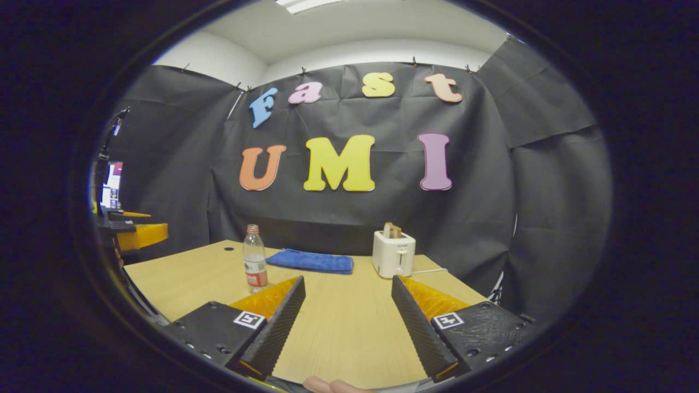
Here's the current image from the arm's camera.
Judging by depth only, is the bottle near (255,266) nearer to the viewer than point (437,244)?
yes
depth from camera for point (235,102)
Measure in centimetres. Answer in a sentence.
The estimated depth of point (235,102) from the camera is 100.9 cm.
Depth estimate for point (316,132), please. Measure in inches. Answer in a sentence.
Point (316,132) appears at a camera distance of 34.1 in.
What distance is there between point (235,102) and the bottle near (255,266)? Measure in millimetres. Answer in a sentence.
Point (235,102) and the bottle near (255,266) sit about 1515 mm from each other.
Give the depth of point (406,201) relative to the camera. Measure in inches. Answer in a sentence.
Measured from the camera, point (406,201) is 29.9 in away.
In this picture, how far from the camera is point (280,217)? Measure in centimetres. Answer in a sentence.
In camera coordinates, point (280,217) has a depth of 83.8 cm.
